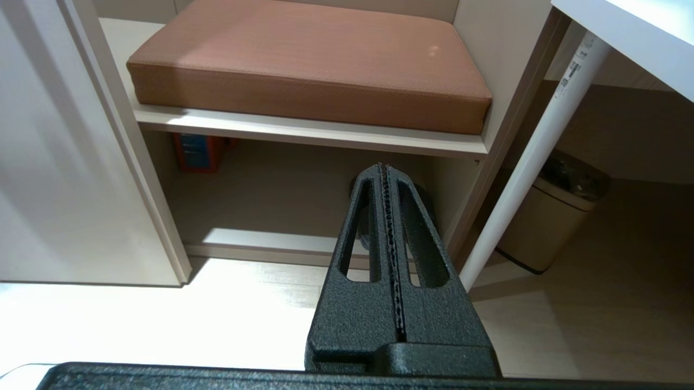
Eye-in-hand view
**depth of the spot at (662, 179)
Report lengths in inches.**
56.1 in

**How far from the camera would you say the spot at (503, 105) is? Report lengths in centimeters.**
62.9 cm

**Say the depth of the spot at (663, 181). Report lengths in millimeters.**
1425 mm

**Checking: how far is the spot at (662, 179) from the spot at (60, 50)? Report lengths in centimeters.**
194.3 cm

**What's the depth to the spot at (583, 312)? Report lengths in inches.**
37.0 in

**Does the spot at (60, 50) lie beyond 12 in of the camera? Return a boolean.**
True

